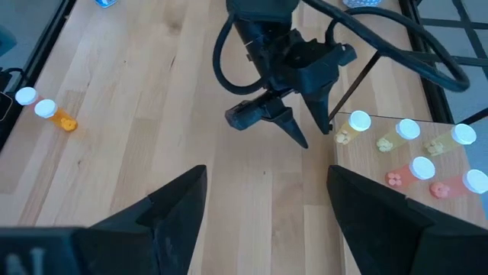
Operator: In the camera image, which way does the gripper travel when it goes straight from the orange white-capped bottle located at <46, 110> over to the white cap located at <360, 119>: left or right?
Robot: right
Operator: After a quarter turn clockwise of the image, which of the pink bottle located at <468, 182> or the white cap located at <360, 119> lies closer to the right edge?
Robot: the white cap
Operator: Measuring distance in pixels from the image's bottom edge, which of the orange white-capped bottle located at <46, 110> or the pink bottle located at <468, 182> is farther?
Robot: the orange white-capped bottle
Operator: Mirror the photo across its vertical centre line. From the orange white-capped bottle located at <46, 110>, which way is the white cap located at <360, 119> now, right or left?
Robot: left
